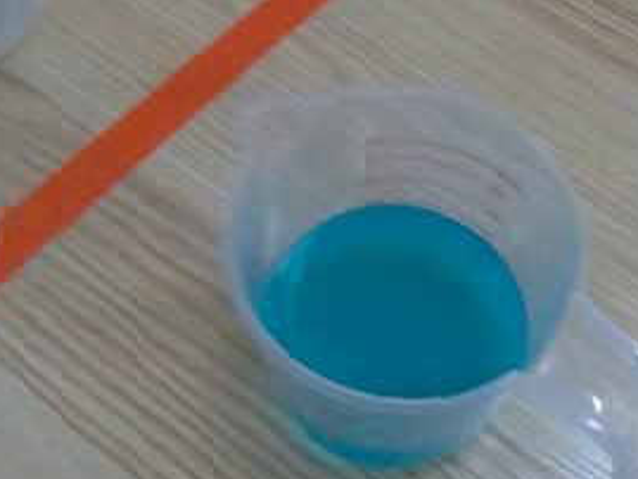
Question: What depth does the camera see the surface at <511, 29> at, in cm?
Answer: 37.9 centimetres.

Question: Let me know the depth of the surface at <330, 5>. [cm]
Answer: 38.5 centimetres.

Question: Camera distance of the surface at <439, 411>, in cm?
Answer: 21.1 centimetres.

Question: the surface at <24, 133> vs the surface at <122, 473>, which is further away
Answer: The surface at <24, 133>.

